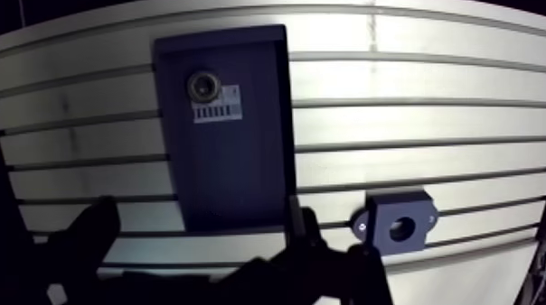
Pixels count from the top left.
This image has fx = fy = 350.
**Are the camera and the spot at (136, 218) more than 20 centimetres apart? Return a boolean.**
True

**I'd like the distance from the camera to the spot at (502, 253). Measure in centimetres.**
43.9 centimetres.

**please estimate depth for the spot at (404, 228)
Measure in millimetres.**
407 millimetres.

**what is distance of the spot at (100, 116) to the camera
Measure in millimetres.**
356 millimetres.

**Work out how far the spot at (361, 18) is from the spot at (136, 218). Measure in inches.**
13.6 inches.

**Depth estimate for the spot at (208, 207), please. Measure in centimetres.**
38.7 centimetres.

